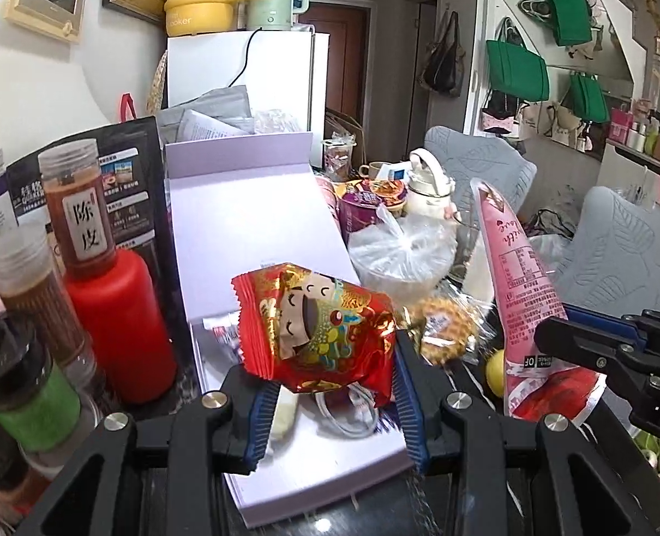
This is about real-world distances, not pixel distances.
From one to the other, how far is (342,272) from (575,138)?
2.456 m

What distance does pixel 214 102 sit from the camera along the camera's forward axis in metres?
0.541

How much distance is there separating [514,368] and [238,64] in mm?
1024

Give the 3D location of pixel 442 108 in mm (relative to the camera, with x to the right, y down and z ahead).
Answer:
(812, -1139, 2113)

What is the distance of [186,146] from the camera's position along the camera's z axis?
1.364 ft

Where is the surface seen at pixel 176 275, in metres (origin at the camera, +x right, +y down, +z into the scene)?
(-0.211, 0.012, 0.427)

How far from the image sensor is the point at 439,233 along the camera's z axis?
1.477 feet

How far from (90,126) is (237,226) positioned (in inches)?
13.97

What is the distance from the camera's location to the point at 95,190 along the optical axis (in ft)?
0.744

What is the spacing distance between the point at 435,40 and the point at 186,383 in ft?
8.474

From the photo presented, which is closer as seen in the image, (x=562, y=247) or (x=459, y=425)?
(x=459, y=425)

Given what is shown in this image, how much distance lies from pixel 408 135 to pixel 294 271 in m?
3.274

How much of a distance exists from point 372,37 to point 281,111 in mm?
3329

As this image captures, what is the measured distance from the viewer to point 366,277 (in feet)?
1.400

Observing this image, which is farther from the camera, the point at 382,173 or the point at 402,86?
the point at 402,86

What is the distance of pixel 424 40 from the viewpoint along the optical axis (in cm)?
244.9

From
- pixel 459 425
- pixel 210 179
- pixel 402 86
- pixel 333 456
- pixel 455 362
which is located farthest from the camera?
pixel 402 86

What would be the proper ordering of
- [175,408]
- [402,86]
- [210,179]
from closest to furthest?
[175,408] < [210,179] < [402,86]

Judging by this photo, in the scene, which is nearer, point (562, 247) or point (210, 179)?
point (210, 179)

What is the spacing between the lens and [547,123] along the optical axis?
1863mm

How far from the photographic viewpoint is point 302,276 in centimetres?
11.1

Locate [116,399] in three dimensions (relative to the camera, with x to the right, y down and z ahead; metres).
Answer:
(-0.212, 0.135, 0.266)

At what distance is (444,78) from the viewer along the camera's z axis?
189.6 centimetres
